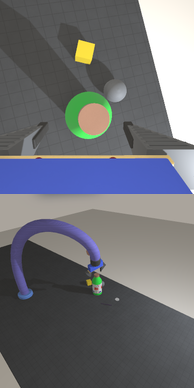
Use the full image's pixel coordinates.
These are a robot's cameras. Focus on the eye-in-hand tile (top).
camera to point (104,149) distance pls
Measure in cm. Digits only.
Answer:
27.0
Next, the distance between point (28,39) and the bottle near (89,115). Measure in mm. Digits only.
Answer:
215
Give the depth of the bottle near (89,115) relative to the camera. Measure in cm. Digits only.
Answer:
12.7
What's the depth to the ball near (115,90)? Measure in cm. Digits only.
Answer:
23.5
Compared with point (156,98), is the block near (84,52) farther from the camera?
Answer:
no
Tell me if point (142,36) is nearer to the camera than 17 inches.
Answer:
yes
